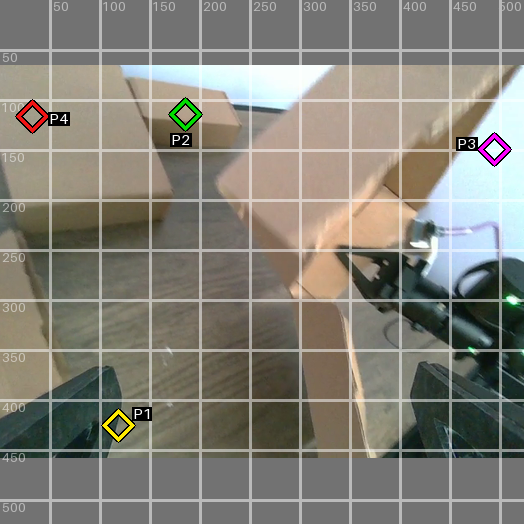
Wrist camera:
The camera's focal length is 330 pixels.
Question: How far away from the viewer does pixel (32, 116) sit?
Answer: 40.6 centimetres

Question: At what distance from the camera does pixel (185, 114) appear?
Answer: 55.6 centimetres

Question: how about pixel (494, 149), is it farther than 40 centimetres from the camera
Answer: yes

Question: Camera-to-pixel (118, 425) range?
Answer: 35.1 centimetres

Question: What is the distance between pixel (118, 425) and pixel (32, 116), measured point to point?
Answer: 38.4 centimetres

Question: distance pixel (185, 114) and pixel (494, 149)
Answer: 61.4 centimetres

